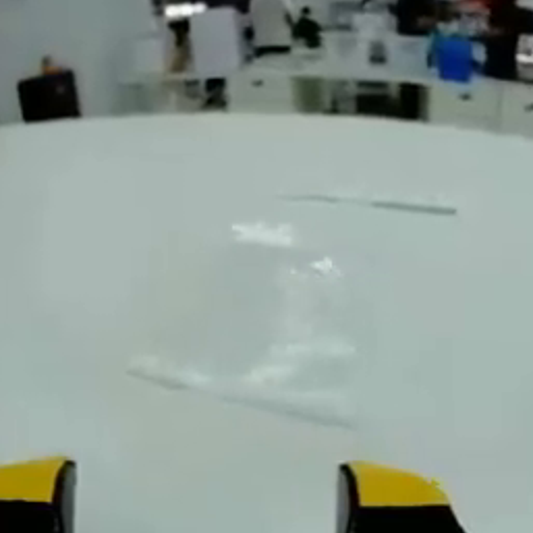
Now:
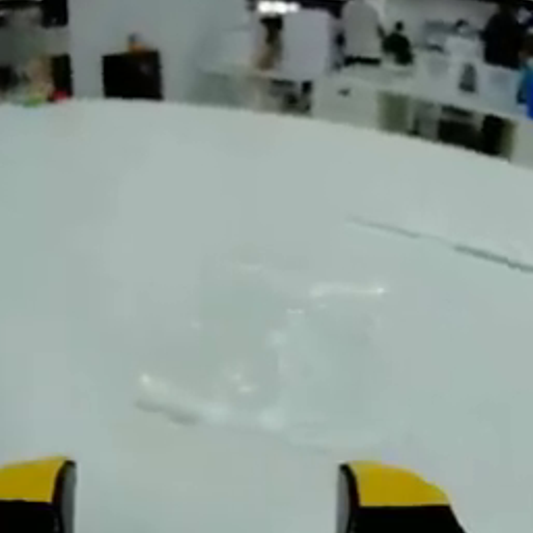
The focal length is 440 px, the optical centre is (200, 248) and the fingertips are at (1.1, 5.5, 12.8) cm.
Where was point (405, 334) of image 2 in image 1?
[358, 296]
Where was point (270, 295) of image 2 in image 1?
[228, 274]
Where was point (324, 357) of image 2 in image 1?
[288, 326]
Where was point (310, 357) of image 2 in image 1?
[274, 327]
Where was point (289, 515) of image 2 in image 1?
[279, 483]
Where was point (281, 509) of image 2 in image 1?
[271, 477]
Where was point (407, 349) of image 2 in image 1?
[363, 310]
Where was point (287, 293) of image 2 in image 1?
[244, 270]
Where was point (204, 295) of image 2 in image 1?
[159, 287]
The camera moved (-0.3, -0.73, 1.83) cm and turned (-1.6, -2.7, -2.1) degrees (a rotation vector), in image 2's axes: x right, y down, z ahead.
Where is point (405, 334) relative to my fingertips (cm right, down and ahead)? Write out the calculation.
Same point in image 1: (358, 296)
Lens distortion: too large to triangulate
Depth by eye: about 31.5 cm
Right of the camera: about 16.1 cm
Down from the camera: about 6.8 cm
Offset = (right, down, depth) - fingertips = (16.1, 6.8, 31.5) - (1.1, 5.5, 12.8) = (15.0, 1.3, 18.7) cm
If I closed now, would that point be between the fingertips? no
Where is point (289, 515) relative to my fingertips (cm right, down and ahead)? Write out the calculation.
Same point in image 1: (279, 483)
Lens distortion: too large to triangulate
Depth by eye: about 19.8 cm
Right of the camera: about 4.7 cm
Down from the camera: about 14.1 cm
Offset = (right, down, depth) - fingertips = (4.7, 14.1, 19.8) - (1.1, 5.5, 12.8) = (3.6, 8.6, 7.0) cm
If I closed now, would that point be between the fingertips? no
